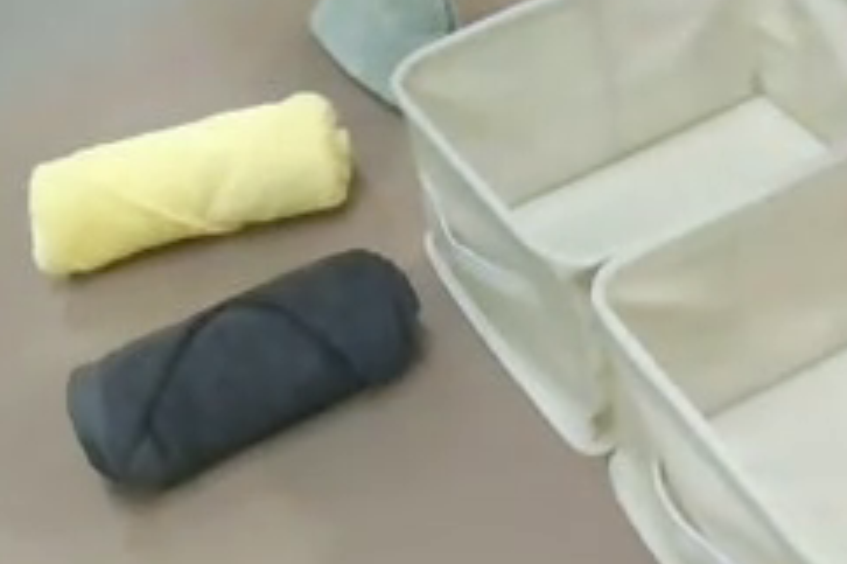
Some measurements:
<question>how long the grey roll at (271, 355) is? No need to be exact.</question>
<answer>Looks like 8 inches.</answer>
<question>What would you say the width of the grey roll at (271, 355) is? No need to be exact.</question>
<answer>Around 3 inches, I'd say.</answer>
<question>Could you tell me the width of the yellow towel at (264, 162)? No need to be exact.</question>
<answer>3 inches wide.</answer>
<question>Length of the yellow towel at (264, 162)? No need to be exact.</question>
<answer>It's about 9 inches long.</answer>
